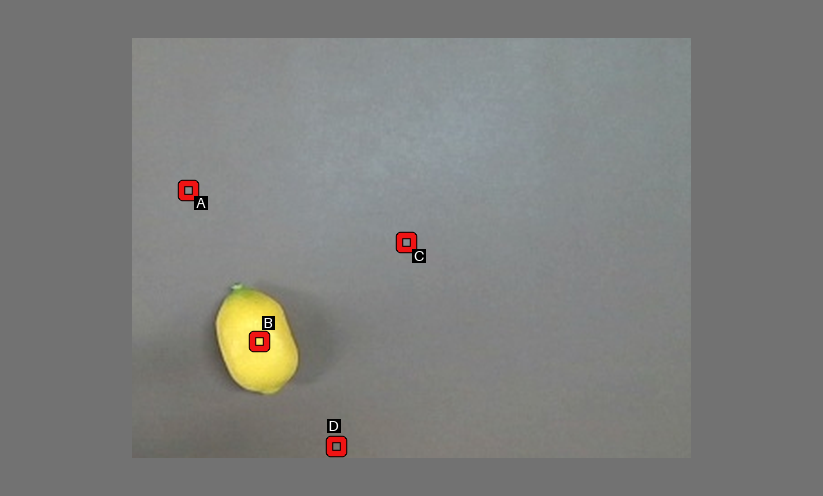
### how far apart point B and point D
13cm

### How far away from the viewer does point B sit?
53cm

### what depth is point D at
60cm

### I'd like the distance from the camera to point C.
60cm

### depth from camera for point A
57cm

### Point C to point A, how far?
19cm

